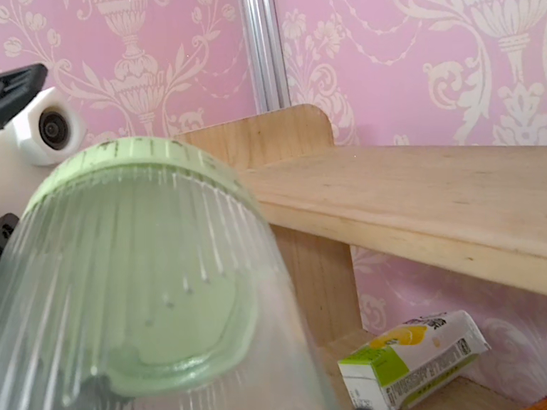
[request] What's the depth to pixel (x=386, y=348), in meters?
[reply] 0.502 meters
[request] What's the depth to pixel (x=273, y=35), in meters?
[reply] 0.727 meters
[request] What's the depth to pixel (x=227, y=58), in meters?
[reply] 0.718 meters
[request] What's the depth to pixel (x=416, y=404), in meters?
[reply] 0.509 meters
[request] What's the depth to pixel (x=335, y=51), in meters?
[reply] 0.662 meters
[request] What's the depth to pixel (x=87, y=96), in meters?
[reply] 0.593 meters
